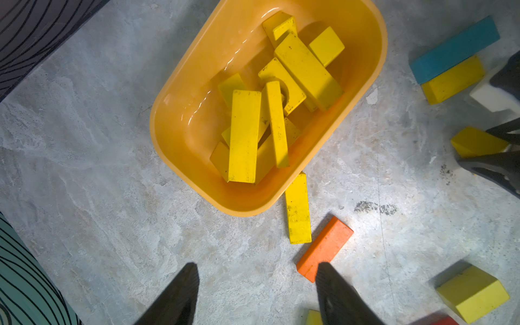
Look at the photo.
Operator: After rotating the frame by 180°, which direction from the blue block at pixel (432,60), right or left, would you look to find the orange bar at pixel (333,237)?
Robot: right
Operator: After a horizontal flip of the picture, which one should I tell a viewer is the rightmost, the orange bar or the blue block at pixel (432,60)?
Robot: the orange bar
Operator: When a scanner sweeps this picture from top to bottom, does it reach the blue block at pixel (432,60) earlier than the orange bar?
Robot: yes
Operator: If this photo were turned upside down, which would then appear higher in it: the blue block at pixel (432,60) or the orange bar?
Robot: the orange bar
